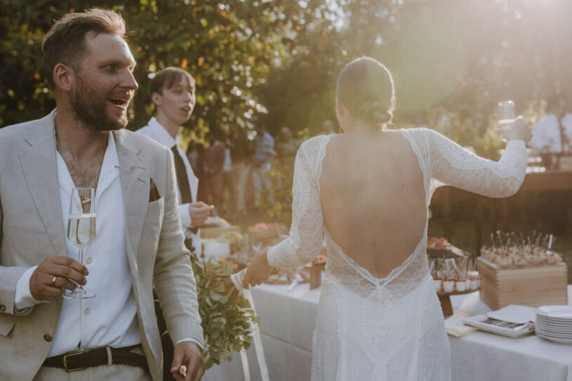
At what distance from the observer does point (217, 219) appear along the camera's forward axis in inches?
165

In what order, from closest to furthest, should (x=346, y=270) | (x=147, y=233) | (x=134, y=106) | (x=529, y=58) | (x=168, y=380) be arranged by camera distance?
(x=147, y=233), (x=346, y=270), (x=168, y=380), (x=134, y=106), (x=529, y=58)

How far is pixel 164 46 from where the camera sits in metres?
6.16

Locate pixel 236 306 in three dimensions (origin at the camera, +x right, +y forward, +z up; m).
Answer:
(-0.26, 3.03, -0.60)

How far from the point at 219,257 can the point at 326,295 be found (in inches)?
69.9

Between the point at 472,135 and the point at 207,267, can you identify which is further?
the point at 472,135

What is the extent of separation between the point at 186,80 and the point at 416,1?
51.6ft

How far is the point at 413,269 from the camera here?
236 centimetres

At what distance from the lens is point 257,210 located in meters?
13.7

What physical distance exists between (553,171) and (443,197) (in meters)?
1.71

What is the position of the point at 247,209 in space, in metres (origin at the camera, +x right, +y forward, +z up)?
(-0.90, 13.79, -0.45)

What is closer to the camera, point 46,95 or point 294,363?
point 294,363

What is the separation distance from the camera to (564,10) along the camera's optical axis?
13534mm

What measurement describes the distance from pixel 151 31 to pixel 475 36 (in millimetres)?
13453

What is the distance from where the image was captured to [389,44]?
17712mm

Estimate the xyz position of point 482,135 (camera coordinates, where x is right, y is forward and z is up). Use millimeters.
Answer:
(4865, 14756, 1371)

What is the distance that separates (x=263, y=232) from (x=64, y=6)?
359 centimetres

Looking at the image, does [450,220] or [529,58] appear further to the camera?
[529,58]

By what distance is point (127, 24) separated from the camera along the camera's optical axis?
620 centimetres

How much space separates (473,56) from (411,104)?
9.60 ft

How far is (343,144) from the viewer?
239 centimetres

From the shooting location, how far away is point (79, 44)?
5.98ft

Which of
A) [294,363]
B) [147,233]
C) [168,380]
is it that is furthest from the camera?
[294,363]
